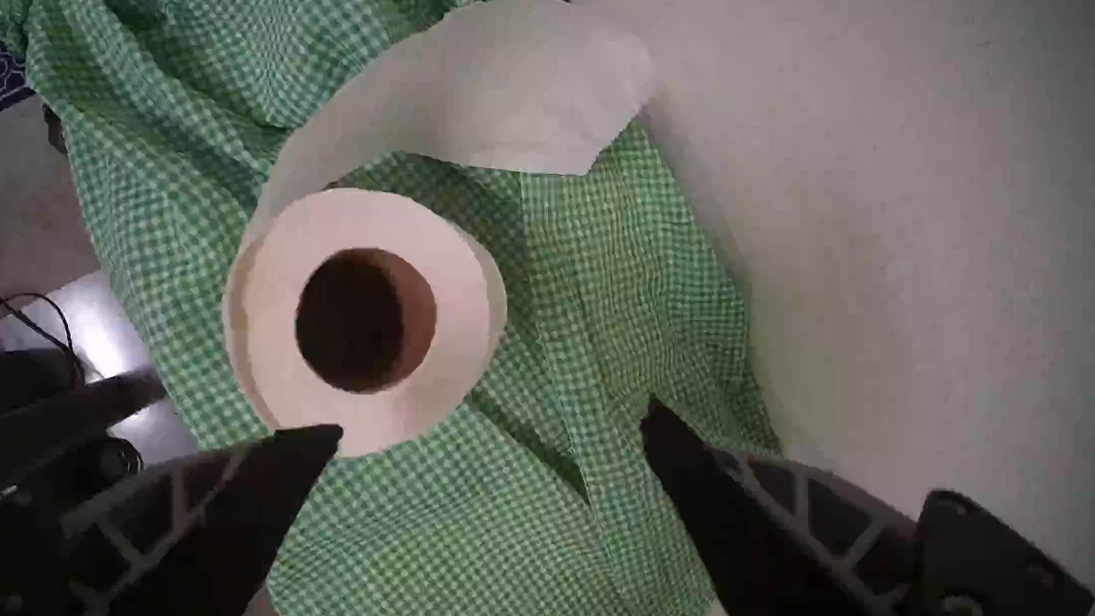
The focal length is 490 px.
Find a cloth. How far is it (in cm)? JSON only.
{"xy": [479, 580], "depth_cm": 28.7}
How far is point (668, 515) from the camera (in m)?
0.32
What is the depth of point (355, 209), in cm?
15.6
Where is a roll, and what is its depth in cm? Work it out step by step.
Pixel: (367, 218)
Opposite edges: (235, 268), (482, 372)
Size in the image = √((482 − 235)² + (372 − 268)²) = 268 px
True size ≈ 8.8 cm
Distance = focal length × true size ÷ size in the image = 490 × 8.8 ÷ 268 = 16.1 cm
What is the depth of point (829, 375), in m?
0.32
